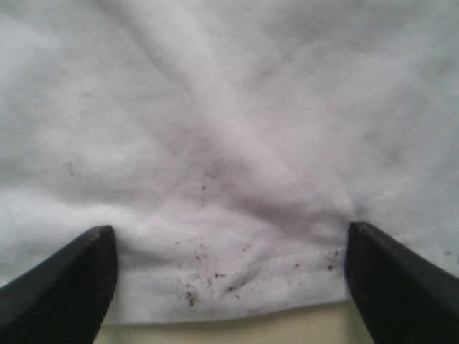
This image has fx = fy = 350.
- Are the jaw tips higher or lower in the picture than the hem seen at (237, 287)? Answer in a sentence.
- The jaw tips are higher in the picture.
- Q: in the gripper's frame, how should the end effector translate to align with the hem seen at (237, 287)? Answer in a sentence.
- Depth aside, aligning with the hem seen at (237, 287) needs a move of 0.1 cm to the right and 1.3 cm down.
